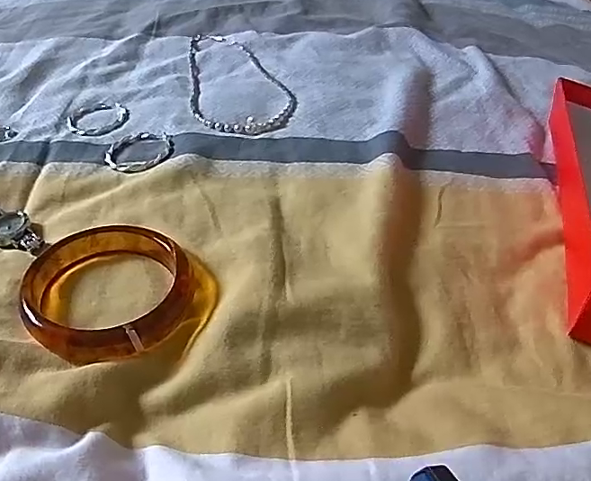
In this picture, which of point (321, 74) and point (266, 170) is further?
point (321, 74)

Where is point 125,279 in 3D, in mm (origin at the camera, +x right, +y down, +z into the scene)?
(-74, 17, 234)

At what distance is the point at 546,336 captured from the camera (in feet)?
0.765

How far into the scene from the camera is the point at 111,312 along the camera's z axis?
0.719 ft

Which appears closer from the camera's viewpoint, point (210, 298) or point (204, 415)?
point (204, 415)

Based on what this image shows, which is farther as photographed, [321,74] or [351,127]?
[321,74]

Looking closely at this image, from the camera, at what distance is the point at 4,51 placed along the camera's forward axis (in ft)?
1.439

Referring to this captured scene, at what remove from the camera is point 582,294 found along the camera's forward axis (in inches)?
8.74

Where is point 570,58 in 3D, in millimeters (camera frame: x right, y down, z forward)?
(289, -189, 499)

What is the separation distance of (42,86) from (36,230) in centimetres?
18.1

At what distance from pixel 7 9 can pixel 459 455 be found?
2.123 feet

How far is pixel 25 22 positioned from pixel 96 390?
1.596 ft

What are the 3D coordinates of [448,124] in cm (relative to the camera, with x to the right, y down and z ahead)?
(10.4, -7.7, 35.6)

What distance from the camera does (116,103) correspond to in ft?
1.190

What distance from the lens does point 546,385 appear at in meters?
0.210

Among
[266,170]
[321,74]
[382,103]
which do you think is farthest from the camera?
[321,74]

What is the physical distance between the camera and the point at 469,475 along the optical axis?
16.8 centimetres

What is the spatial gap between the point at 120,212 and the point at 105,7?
0.378 metres

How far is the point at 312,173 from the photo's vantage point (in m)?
0.301

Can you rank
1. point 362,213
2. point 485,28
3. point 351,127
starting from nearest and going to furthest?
point 362,213 < point 351,127 < point 485,28

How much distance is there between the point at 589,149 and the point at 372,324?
25.1 centimetres

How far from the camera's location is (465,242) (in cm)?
27.2

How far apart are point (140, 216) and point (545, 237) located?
8.43 inches
